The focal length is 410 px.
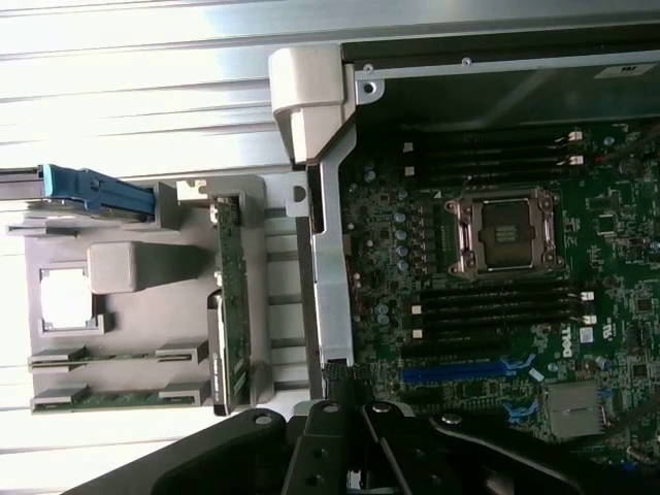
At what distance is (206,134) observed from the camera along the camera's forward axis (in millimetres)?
374

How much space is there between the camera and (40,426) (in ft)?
1.23

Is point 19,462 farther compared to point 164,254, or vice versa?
point 19,462

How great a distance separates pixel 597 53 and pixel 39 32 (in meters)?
0.45

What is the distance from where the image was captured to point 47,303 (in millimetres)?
349

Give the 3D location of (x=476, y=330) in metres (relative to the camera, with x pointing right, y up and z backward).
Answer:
(0.130, -0.069, -0.357)

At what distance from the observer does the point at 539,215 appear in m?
0.35

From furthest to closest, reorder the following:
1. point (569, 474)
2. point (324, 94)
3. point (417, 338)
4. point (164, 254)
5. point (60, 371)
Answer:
point (60, 371)
point (417, 338)
point (164, 254)
point (324, 94)
point (569, 474)

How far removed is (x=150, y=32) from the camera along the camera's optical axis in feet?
1.22

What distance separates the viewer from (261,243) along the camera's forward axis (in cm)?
36.9

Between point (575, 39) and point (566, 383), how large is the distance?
0.28 m

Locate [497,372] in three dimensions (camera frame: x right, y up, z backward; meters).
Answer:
(0.148, -0.106, -0.354)

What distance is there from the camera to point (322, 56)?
0.20 metres

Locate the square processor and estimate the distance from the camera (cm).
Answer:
(67, 300), 34.9 cm

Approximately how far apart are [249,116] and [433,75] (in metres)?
0.21

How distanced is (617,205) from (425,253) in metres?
0.18

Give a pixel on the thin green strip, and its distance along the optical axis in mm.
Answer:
[113,358], 352 mm

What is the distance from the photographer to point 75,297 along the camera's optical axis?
0.35m

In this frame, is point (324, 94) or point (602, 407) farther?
point (602, 407)
